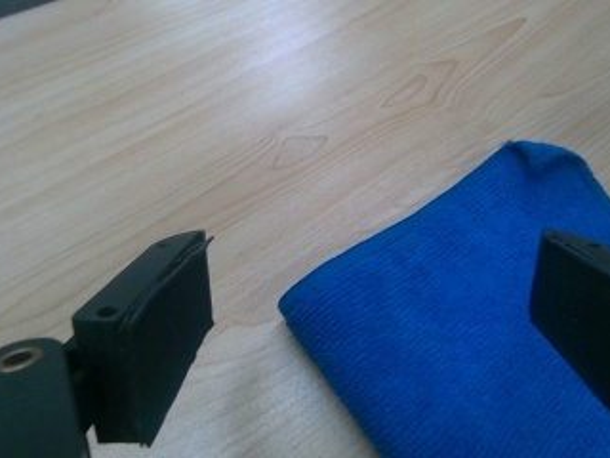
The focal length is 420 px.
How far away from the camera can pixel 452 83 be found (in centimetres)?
22.5

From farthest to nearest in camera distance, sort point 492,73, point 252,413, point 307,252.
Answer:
1. point 492,73
2. point 307,252
3. point 252,413

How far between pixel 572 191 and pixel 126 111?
0.211 m

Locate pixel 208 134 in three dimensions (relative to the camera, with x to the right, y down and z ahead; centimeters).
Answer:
(-4.6, -4.6, 20.2)

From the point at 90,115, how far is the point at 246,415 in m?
0.162

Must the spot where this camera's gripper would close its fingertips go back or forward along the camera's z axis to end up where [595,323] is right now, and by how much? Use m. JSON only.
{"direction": "back", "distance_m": 0.037}

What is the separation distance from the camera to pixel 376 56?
0.236 m

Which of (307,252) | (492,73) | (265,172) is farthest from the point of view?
(492,73)

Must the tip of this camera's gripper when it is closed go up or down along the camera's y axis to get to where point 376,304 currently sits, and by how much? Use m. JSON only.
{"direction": "down", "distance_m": 0.018}

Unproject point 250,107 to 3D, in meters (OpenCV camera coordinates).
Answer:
(-0.027, -0.062, 0.212)

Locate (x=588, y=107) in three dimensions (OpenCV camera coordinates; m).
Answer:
(0.154, -0.066, 0.216)

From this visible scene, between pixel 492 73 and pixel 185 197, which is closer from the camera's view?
pixel 185 197

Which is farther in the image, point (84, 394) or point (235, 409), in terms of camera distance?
point (235, 409)

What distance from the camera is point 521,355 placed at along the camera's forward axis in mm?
144

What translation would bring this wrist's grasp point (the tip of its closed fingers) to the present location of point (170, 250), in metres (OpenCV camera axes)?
(-0.043, -0.003, -0.026)

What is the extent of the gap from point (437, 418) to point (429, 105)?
0.154 metres

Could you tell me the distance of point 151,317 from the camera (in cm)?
7.1

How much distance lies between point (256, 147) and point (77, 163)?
3.18 inches

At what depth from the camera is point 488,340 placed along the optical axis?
0.481 ft

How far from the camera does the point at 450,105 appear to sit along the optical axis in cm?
21.5

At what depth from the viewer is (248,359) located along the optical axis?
0.480 feet

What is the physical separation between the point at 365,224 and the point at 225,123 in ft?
0.286

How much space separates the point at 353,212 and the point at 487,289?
0.062 meters

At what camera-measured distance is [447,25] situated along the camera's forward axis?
252 millimetres

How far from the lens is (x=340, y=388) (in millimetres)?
132

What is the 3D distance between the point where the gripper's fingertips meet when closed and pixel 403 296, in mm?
43

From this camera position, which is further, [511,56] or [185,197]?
[511,56]
